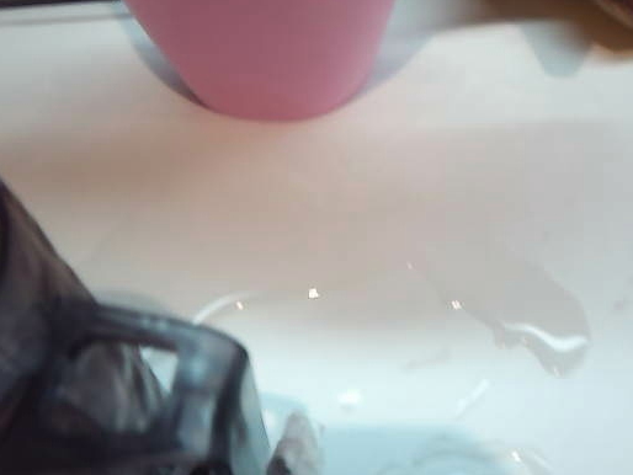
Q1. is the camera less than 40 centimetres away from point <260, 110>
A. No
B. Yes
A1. B.

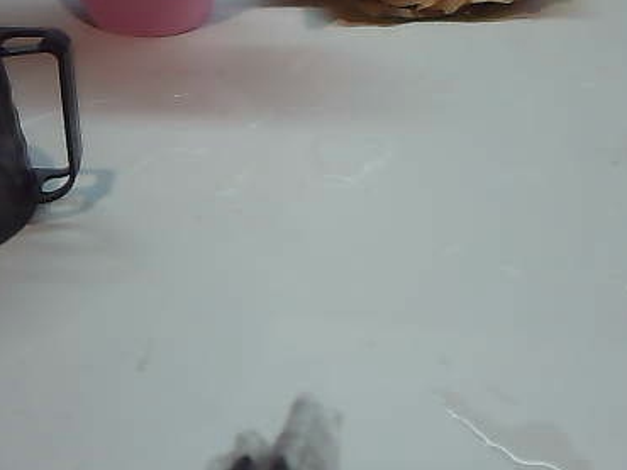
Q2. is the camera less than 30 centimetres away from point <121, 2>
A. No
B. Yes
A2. A.

